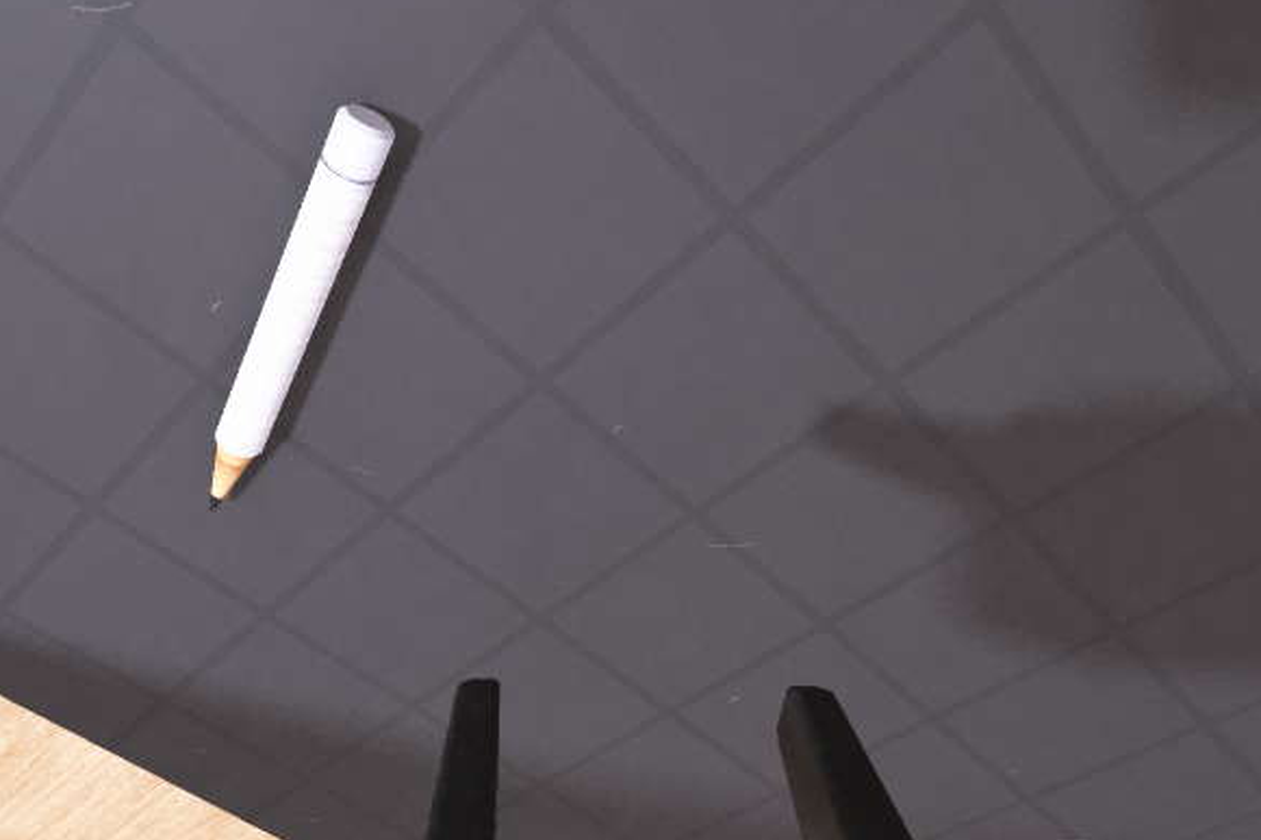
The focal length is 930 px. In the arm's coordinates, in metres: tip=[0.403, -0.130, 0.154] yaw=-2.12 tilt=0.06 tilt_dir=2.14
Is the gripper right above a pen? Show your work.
Pen: at (300, 287)
Spot straight below the gripper: (606, 318)
Offset right in the picture ≈ -0.057 m
Offset up in the picture ≈ 0.010 m
Picture right, in the arm's axes = (cos(yaw), sin(yaw)) = (cos(-2.12), sin(-2.12)) = (-0.522, -0.853)
Picture up, in the arm's axes = (-sin(yaw), cos(yaw)) = (0.853, -0.522)
Move = offset right * picture right + offset up * picture up = -0.057 * (-0.522, -0.853) + 0.010 * (0.853, -0.522) = (0.038, 0.043) m
New position = tip + move = (0.403, -0.130) + (0.038, 0.043) = (0.441, -0.087) m
Length of the move = sqrt(0.038^2 + 0.043^2) = 0.057 m
Lined up (within 0.02 m)? 0.057 >= 0.02, so no
